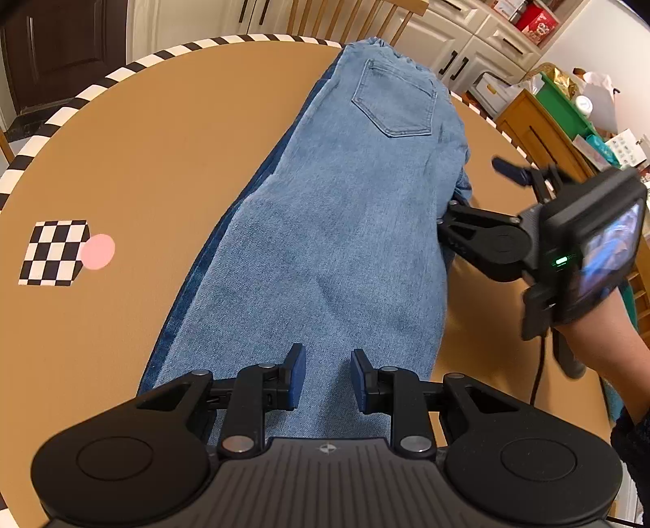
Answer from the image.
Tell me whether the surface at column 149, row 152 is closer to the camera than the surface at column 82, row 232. Nope
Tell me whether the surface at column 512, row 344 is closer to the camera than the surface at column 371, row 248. Nope
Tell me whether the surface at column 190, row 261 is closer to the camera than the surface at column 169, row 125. Yep
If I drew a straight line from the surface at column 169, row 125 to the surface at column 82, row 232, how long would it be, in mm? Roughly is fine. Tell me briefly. Approximately 132 millimeters.
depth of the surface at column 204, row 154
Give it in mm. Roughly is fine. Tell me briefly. Roughly 225 millimeters.
